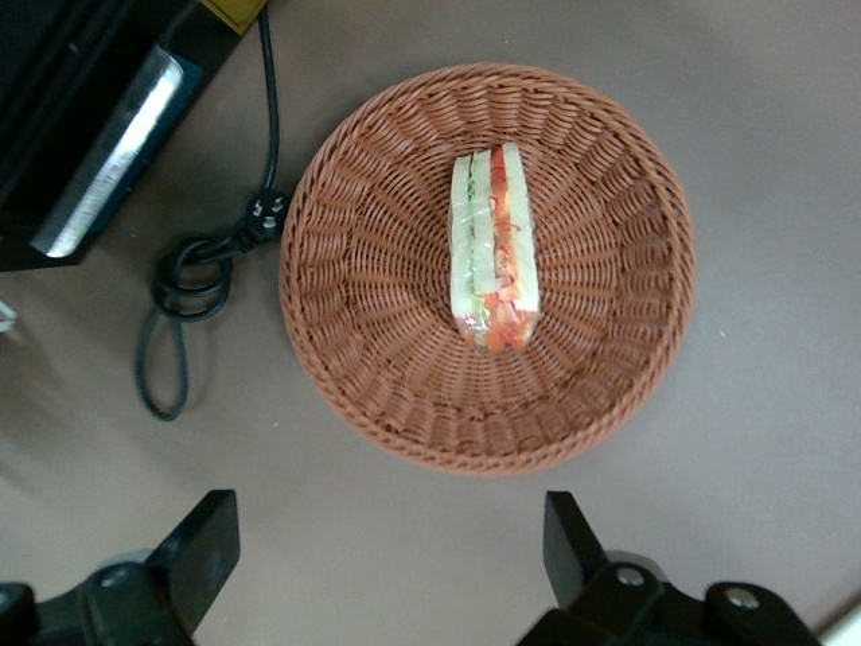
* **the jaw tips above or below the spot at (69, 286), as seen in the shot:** Below.
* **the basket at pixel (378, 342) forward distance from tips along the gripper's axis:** 0.266 metres.
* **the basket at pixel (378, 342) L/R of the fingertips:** Left.
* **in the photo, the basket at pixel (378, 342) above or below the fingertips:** Above.
